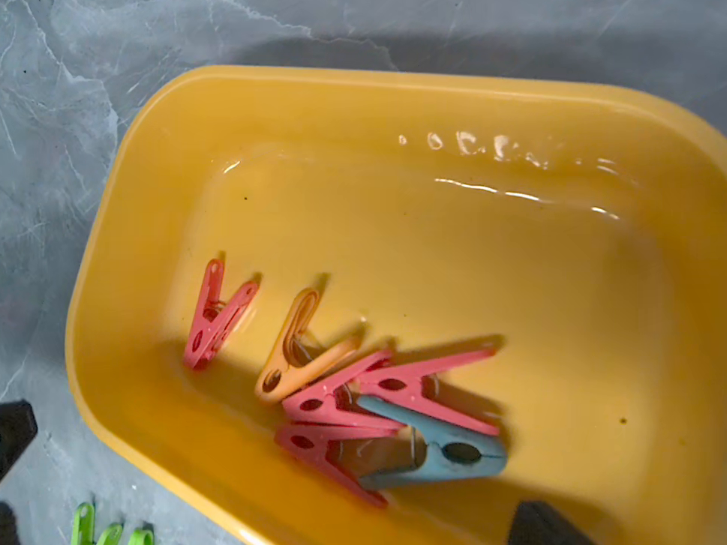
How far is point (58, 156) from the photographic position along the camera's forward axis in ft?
1.101

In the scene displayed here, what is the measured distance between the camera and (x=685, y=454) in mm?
185

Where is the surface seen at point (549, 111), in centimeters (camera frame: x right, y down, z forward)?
(5.6, -4.8, 17.5)

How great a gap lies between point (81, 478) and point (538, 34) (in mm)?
328

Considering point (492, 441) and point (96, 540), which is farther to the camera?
point (96, 540)

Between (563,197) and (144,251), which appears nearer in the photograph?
(563,197)

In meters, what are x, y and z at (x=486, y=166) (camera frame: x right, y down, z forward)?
(0.048, -0.042, 0.226)

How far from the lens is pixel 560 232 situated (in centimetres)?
22.3

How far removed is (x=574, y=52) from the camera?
236 millimetres

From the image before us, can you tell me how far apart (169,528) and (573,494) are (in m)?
0.189

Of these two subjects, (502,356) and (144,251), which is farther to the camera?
(144,251)

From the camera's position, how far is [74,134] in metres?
0.334

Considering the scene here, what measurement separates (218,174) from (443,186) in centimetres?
12.3

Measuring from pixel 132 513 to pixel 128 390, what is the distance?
3.19 inches

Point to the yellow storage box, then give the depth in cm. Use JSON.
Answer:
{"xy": [369, 116], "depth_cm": 21.2}

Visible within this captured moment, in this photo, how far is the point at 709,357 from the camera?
0.593 feet

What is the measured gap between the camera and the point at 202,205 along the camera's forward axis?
0.902 ft

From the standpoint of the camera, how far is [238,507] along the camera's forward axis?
18.5 centimetres
